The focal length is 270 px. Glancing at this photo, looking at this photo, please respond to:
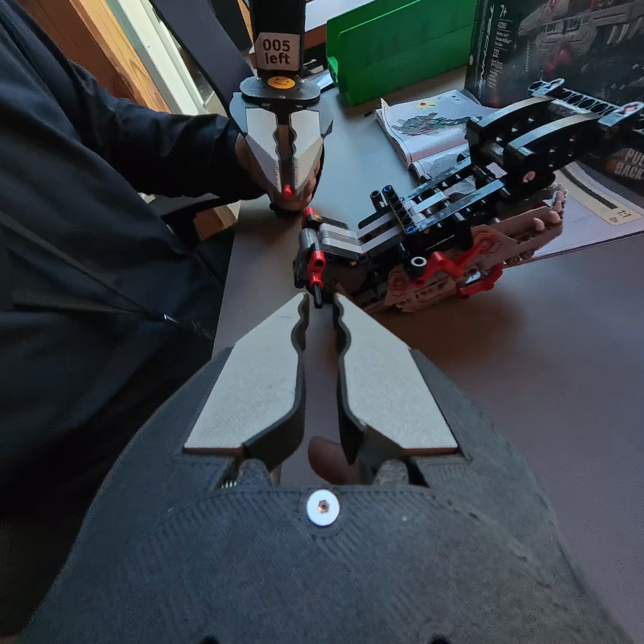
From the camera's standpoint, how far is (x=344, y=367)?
88mm

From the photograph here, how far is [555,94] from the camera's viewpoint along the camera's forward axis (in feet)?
0.470

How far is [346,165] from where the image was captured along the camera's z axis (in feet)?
1.266

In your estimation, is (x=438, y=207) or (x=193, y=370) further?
(x=193, y=370)

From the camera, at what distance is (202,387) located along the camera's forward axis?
0.080m

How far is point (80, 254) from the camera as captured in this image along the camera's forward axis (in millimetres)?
236

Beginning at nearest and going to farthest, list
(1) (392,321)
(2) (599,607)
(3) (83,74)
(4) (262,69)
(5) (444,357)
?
1. (2) (599,607)
2. (5) (444,357)
3. (1) (392,321)
4. (4) (262,69)
5. (3) (83,74)

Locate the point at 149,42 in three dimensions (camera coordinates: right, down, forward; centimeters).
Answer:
(-204.9, -331.9, 320.8)

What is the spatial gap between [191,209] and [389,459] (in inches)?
23.01

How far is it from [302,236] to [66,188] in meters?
0.236

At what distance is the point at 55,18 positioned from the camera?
2.222 feet

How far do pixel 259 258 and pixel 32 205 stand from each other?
18.5cm

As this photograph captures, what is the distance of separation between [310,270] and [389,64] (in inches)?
21.02

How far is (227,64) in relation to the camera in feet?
3.935

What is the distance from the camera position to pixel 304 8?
0.220 m

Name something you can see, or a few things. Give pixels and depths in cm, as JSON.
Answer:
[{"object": "red pin", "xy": [287, 191], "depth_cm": 19.6}, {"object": "green bin", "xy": [400, 45], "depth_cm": 45.0}, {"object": "black pin", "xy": [317, 294], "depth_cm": 14.9}]

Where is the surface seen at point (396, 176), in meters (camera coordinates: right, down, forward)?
(0.092, -0.178, 0.332)

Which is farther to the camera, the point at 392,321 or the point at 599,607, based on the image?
the point at 392,321
